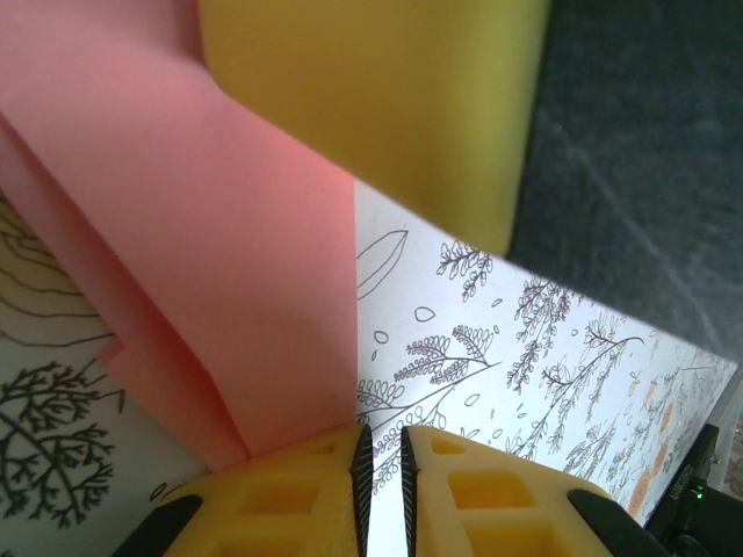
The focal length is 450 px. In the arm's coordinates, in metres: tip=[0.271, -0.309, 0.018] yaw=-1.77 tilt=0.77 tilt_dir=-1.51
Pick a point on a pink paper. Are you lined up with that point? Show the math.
Pink paper: at (228, 221)
Spot straight below the gripper: (368, 434)
Error right in the picture ≈ -0.028 m
Error up in the picture ≈ 0.049 m
Picture right, in the arm's axes = (cos(yaw), sin(yaw)) = (cos(-1.77), sin(-1.77)) = (-0.198, -0.980)
Picture up, in the arm's axes = (-sin(yaw), cos(yaw)) = (0.980, -0.198)
Move = error right × picture right + error up × picture up = -0.028 × (-0.198, -0.980) + 0.049 × (0.980, -0.198) = (0.054, 0.018) m
Goal = tip + move = (0.271, -0.309) + (0.054, 0.018) = (0.325, -0.291) m
Length of the move = √(0.054² + 0.018²) = 0.057 m
Lined up (within 0.02 m)? 0.057 ≥ 0.02, so no
